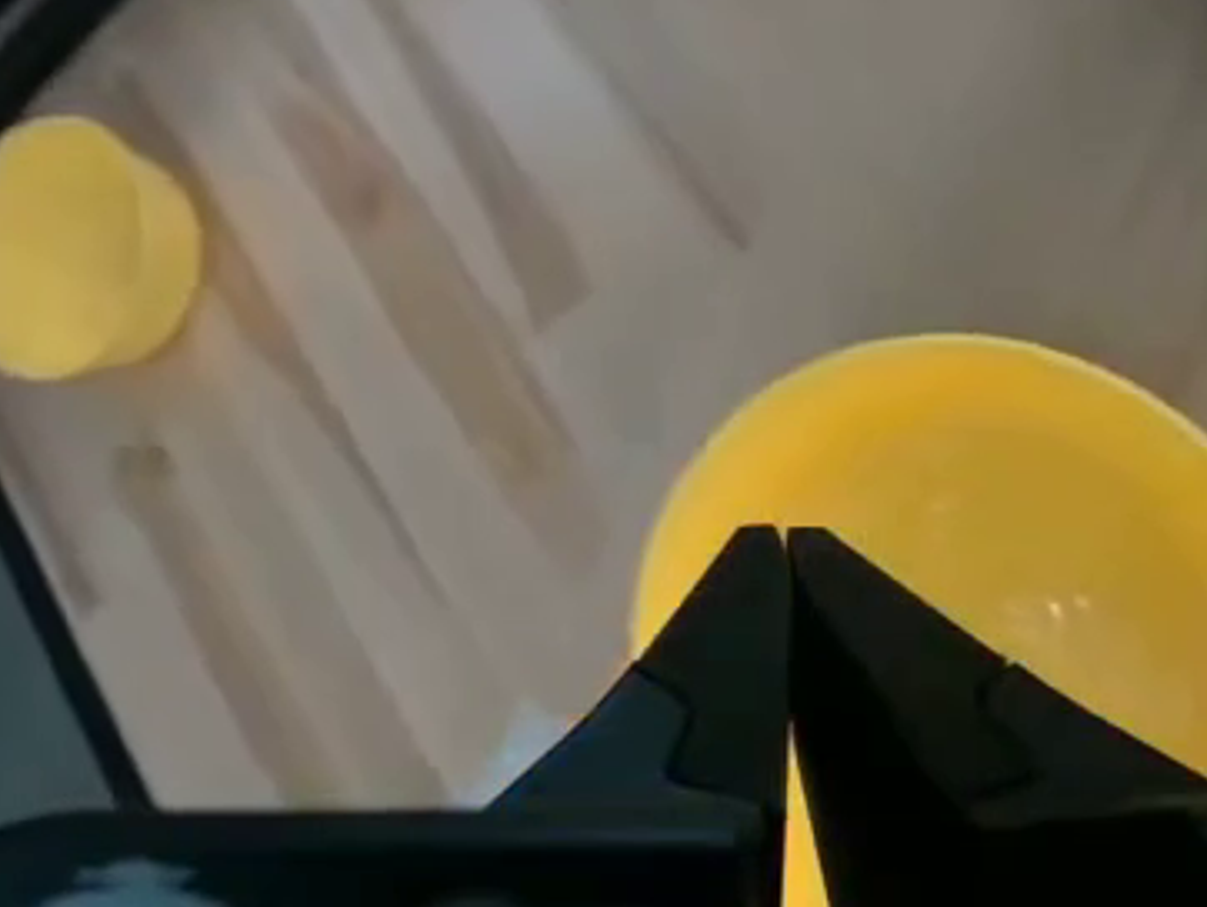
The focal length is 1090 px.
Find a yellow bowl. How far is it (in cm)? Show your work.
Pixel: (75, 228)
Endpoints: (76, 118), (76, 375)
Span in pixels = 375 - 118 = 257 px
True span ≈ 11.4 cm
Distance = focal length * true span / span in pixels = 1090 * 11.4 / 257 = 48.4 cm
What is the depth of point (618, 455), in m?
0.428
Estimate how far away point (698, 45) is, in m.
0.424
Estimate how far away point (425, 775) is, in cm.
45.2
